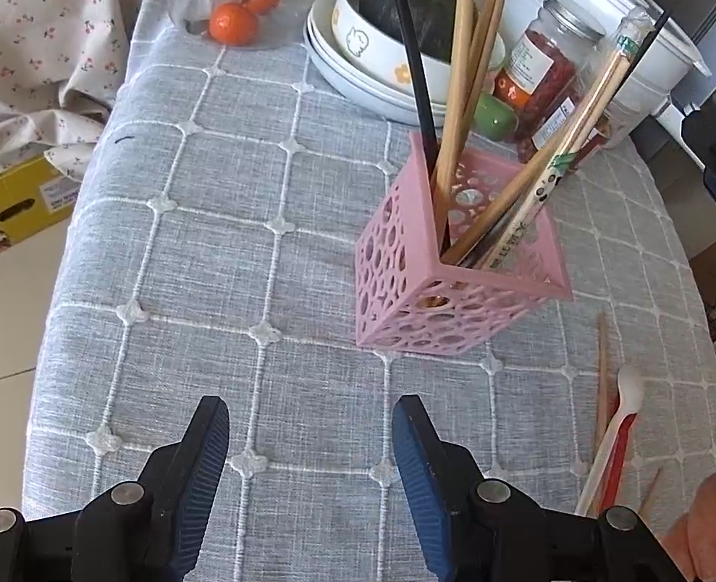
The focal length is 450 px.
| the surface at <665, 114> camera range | 409 mm |
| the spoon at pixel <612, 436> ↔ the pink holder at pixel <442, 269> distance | 219 mm |
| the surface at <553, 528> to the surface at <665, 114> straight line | 539 mm |
